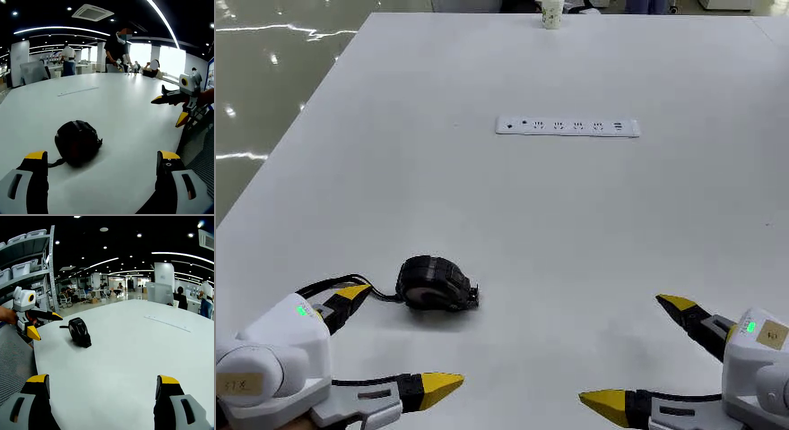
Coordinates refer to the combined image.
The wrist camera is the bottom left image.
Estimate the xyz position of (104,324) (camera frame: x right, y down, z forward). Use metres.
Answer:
(-0.012, 0.006, 0.466)

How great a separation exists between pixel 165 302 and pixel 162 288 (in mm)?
208

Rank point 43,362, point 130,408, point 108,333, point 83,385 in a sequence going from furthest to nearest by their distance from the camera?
1. point 108,333
2. point 43,362
3. point 83,385
4. point 130,408

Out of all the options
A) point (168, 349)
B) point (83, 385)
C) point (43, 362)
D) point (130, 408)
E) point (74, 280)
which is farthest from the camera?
point (74, 280)

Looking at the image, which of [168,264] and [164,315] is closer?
[164,315]

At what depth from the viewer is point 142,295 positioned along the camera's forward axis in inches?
195.23

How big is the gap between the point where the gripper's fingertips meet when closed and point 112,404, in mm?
79

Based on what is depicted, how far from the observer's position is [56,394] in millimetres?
136

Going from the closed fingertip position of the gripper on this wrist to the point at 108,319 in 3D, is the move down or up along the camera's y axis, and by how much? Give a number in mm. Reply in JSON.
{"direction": "up", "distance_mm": 89}

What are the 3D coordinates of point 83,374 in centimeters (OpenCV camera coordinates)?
(-5.5, 12.3, 19.6)

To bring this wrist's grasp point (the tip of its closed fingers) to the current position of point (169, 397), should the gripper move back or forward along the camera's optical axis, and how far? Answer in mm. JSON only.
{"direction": "back", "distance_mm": 71}

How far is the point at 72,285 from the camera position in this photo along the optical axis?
16.903 feet

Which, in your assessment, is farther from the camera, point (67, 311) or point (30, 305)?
point (67, 311)

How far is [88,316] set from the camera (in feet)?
2.002

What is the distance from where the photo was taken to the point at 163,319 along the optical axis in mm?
487

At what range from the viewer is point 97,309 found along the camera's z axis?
29.42 inches

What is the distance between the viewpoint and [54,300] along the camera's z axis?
3.156ft

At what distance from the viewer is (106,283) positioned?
5.386 metres

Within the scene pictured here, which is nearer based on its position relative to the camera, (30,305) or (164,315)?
(30,305)

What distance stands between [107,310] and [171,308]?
61.4 cm

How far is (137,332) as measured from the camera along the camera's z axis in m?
0.370

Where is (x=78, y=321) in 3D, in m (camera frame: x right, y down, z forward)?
(-0.096, -0.006, 0.307)

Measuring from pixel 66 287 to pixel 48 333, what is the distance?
5.489 metres

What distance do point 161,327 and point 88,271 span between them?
6.040m

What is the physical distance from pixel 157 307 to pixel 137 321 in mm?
421

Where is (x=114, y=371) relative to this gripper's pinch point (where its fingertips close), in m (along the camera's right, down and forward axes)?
(0.019, 0.045, 0.081)

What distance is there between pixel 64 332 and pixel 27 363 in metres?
0.231
